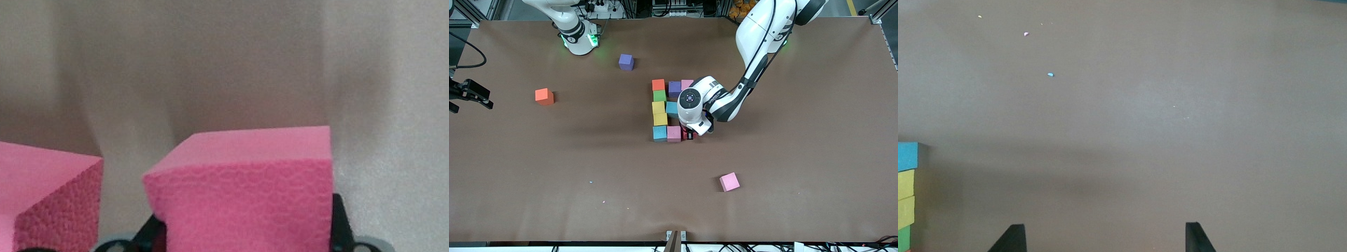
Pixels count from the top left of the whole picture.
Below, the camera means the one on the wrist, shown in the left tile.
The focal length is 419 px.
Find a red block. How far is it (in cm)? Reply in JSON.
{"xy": [246, 206], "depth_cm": 12.1}
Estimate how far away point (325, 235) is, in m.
0.12
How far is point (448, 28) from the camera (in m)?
0.17
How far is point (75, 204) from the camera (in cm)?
16.8
